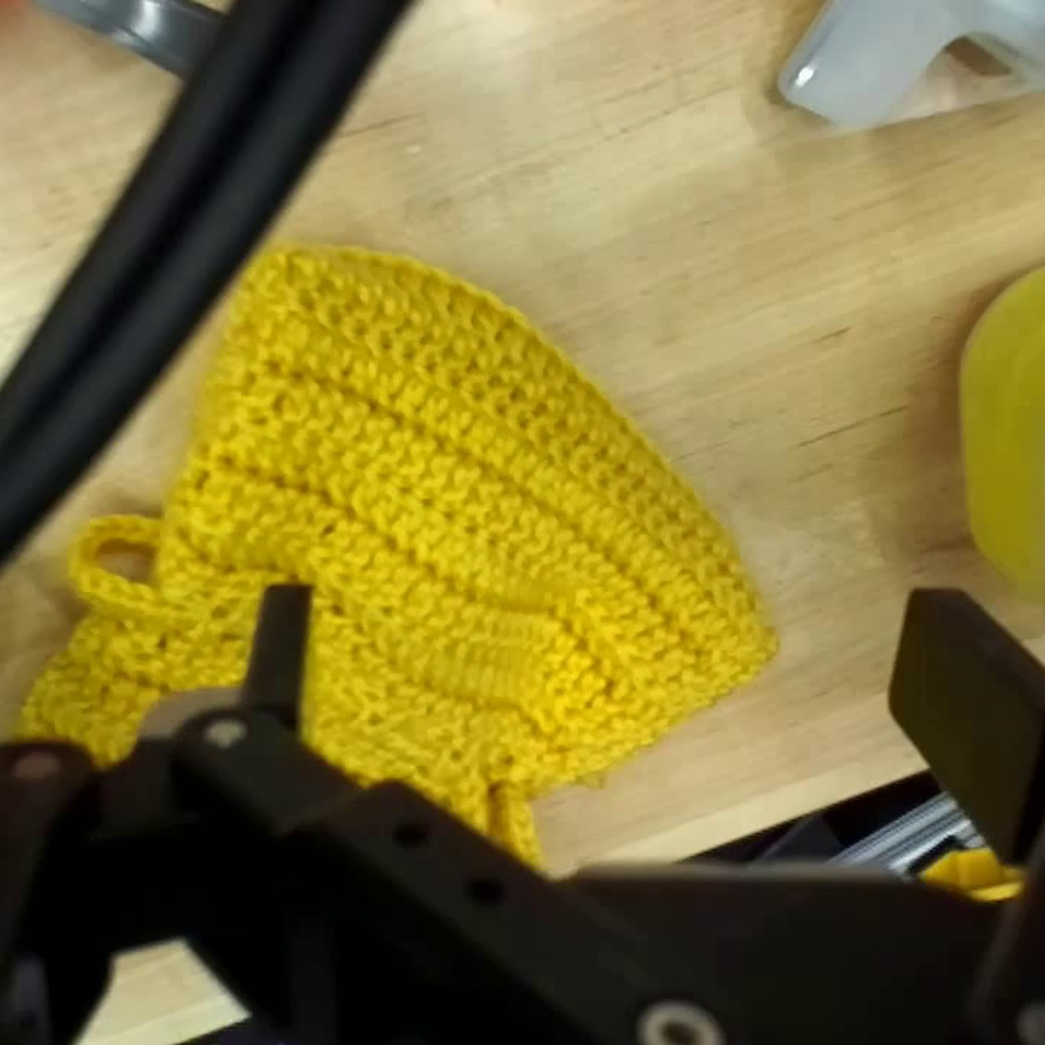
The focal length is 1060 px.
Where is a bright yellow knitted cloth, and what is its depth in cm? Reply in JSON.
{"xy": [424, 476], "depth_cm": 25.8}
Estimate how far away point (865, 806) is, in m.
0.656
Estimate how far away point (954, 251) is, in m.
0.294
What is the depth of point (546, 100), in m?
0.259
